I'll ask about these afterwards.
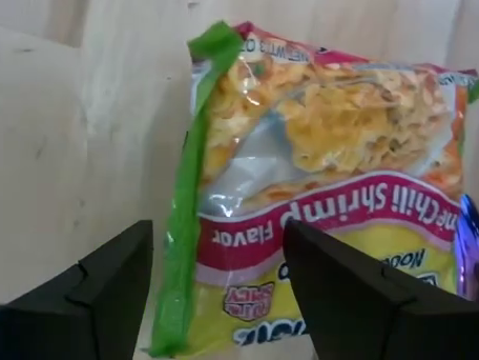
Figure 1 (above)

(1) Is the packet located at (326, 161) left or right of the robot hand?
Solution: Measured against the claw, the packet located at (326, 161) lies right.
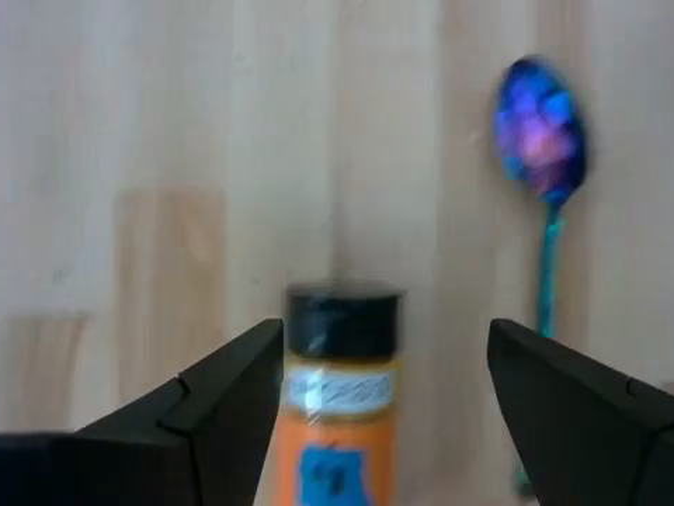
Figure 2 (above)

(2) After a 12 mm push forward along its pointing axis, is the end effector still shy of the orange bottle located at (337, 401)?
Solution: Yes.
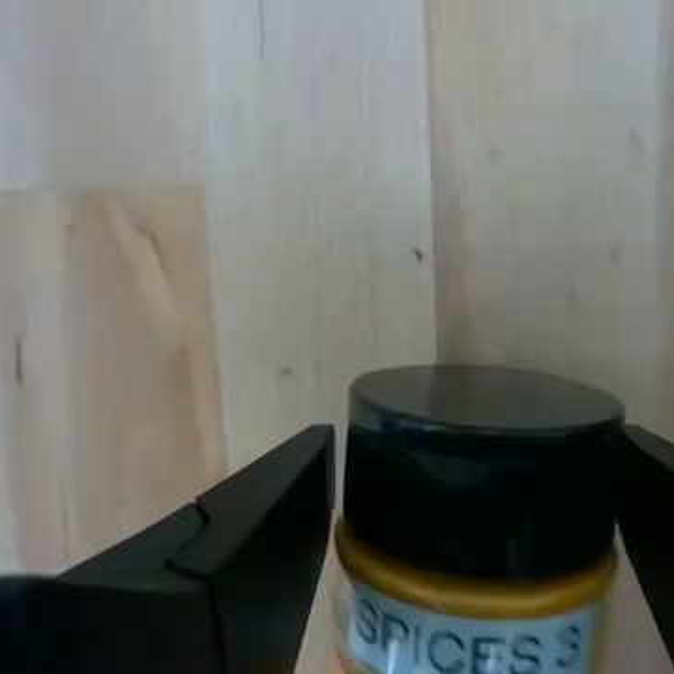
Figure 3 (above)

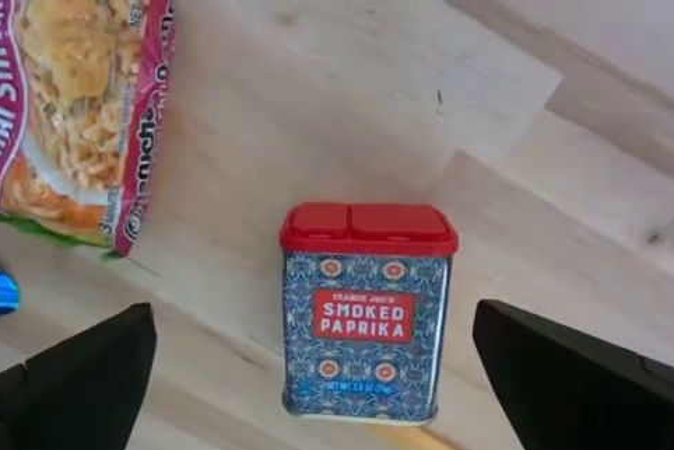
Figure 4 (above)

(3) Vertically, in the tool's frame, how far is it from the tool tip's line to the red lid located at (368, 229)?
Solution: The up/down move of the end effector in its own frame that lines it up with the red lid located at (368, 229) is 4 mm up.
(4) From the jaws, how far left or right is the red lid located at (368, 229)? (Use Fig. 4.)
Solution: To be in line with the red lid located at (368, 229), the fingertips should slide 20 mm to the right.
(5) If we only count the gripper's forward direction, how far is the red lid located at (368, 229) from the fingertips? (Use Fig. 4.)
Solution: Only counting the approach direction, the red lid located at (368, 229) is forward of the fingertip plane by 62 mm.
